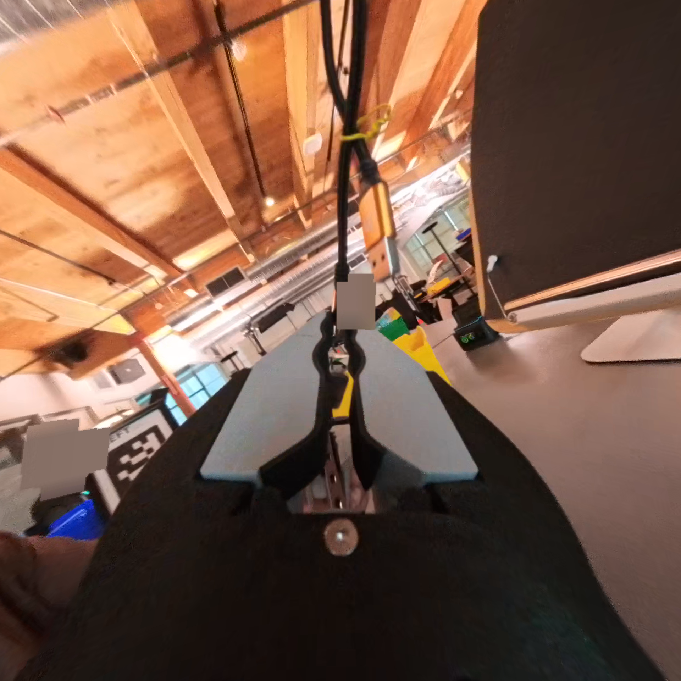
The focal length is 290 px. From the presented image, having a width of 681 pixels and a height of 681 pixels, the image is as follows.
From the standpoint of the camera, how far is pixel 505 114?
1.111ft

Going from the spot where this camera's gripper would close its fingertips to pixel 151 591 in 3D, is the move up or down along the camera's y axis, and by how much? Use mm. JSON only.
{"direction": "down", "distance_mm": 52}

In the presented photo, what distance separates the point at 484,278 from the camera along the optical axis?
0.375 meters

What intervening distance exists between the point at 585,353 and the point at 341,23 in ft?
13.609

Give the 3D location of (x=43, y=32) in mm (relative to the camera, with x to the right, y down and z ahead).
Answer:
(-1195, -1241, 1151)

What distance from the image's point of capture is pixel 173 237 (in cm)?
416.2

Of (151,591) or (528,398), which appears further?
(528,398)

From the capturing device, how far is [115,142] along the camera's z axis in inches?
99.46

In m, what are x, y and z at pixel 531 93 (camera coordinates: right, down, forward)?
(0.202, -0.261, 0.302)

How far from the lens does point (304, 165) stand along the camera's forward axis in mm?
3879

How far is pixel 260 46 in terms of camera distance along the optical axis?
100.42 inches

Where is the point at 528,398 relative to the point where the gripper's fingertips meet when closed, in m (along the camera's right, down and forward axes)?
(0.215, 0.080, 0.174)

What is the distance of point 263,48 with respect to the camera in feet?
8.438

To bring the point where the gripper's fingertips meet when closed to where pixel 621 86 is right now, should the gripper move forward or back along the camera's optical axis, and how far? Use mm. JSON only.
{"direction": "forward", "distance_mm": 67}

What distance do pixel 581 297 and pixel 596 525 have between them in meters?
0.183

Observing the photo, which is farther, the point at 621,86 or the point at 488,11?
the point at 488,11

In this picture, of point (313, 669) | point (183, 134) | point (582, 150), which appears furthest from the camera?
point (183, 134)

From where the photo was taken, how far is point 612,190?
0.745ft

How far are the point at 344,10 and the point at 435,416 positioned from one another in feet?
13.054

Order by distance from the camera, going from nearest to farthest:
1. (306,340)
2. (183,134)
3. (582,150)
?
1. (306,340)
2. (582,150)
3. (183,134)

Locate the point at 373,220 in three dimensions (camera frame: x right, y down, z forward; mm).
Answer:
(12, -43, 103)

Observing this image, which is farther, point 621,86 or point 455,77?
point 455,77

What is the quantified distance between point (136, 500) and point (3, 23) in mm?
2018

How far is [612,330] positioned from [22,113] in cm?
331.3

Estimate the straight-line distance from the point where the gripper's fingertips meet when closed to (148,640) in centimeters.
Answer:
12.9

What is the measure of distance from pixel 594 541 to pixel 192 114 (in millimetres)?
3756

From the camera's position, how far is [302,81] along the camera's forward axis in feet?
9.086
